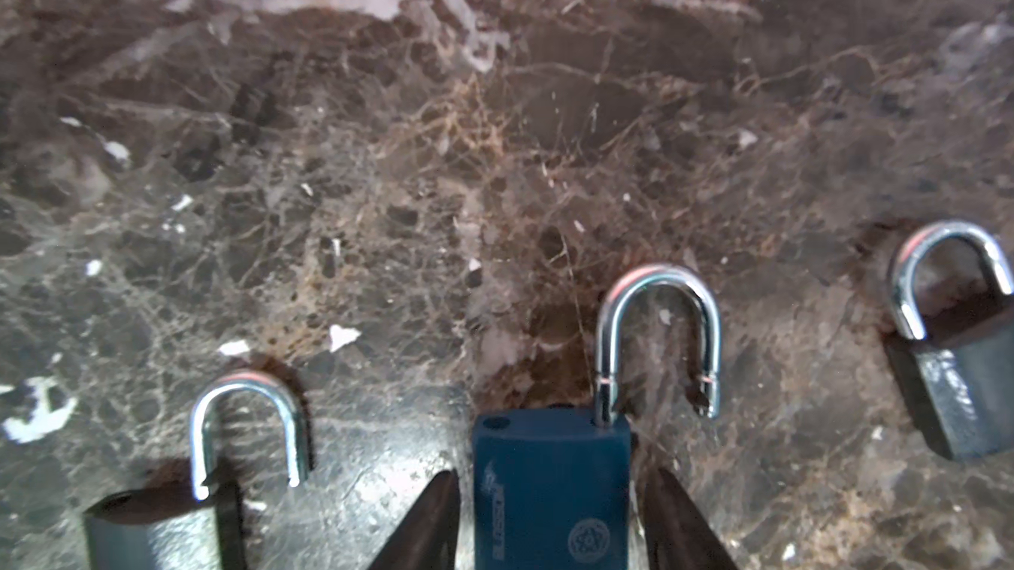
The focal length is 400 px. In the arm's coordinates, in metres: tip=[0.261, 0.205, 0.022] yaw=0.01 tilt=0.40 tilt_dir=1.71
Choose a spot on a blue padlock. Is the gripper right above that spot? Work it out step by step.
Blue padlock: at (551, 505)
Going straight down, the gripper lands at: (544, 492)
Error right in the picture ≈ 0.002 m
Error up in the picture ≈ -0.002 m
Picture right, in the arm's axes = (cos(yaw), sin(yaw)) = (cos(0.01), sin(0.01)) = (1.000, 0.010)
Picture up, in the arm's axes = (-sin(yaw), cos(yaw)) = (-0.010, 1.000)
Move = error right * picture right + error up * picture up = 0.002 * (1.000, 0.010) + (-0.002) * (-0.010, 1.000) = (0.002, -0.002) m
Goal = tip + move = (0.261, 0.205) + (0.002, -0.002) = (0.263, 0.203) m
Distance to move = sqrt(0.002^2 + (-0.002)^2) = 0.003 m
Lined up (within 0.02 m)? 0.003 < 0.02, so yes
